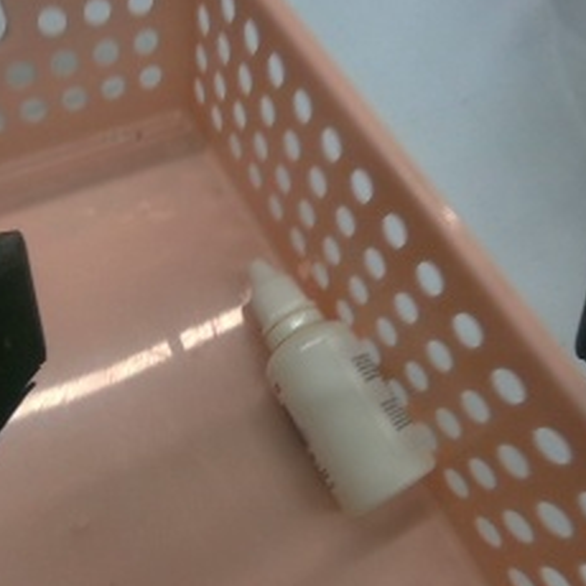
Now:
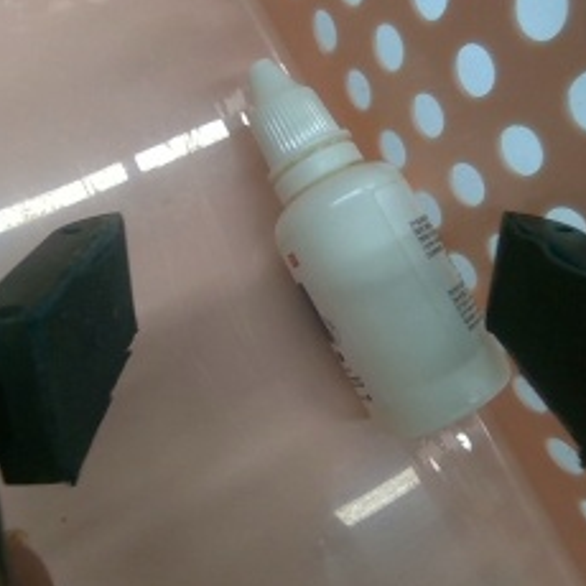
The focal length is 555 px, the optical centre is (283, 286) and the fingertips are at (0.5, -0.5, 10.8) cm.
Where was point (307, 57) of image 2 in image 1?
[289, 258]
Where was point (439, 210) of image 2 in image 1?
[377, 350]
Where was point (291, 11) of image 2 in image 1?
[278, 230]
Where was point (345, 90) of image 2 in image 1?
[313, 277]
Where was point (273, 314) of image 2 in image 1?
[267, 432]
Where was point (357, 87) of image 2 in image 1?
[319, 275]
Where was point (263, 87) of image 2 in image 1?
[258, 276]
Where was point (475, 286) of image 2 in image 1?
[406, 402]
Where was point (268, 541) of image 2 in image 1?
out of view
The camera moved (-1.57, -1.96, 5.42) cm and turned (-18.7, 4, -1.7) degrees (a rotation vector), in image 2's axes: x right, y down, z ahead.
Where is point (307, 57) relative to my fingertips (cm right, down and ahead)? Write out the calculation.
In image 1: (289, 258)
Lens distortion: small
Corrected for the turn = (289, 258) rotated by (18.7, -4, 1.7) degrees = (253, 66)
Shift in x = 253 − 307 = -54 px
Pixels from centre = 253 − 283 = -30 px
Depth = (focal length × move right − pixels from centre × move ahead) / shift = (555 × (-1.57) − (-30) × 5.42) / (-54) = (-871.35 − (-162.6)) / (-54) = -708.75 / (-54) = 13.1 cm
Right of the camera = (x − centre x) × depth / focal length = (307 − 283) × 13.1 / 555 = 0.6 cm
Down from the camera = (y − centre y) × depth / focal length = (57 − 286) × 13.1 / 555 = -5.4 cm
Offset = (right, down, depth) − fingertips = (0.6, -5.4, 13.1) − (0.5, -0.5, 10.8) = (0.1, -4.9, 2.3) cm
Is that point where the fingertips would close? no
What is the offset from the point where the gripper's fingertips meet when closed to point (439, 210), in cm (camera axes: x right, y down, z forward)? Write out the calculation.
In image 1: (377, 350)
Lens distortion: small
Corrected for the turn = (377, 350) rotated by (18.7, -4, 1.7) degrees = (339, 169)
Shift in x = 339 − 439 = -100 px
Pixels from centre = 339 − 283 = 56 px
Depth = (focal length × move right − pixels from centre × move ahead) / shift = (555 × (-1.57) − 56 × 5.42) / (-100) = (-871.35 − 303.52) / (-100) = -1174.87 / (-100) = 11.7 cm
Right of the camera = (x − centre x) × depth / focal length = (439 − 283) × 11.7 / 555 = 3.3 cm
Down from the camera = (y − centre y) × depth / focal length = (210 − 286) × 11.7 / 555 = -1.6 cm
Offset = (right, down, depth) − fingertips = (3.3, -1.6, 11.7) − (0.5, -0.5, 10.8) = (2.8, -1.1, 0.9) cm
Is that point where the fingertips would close? maybe
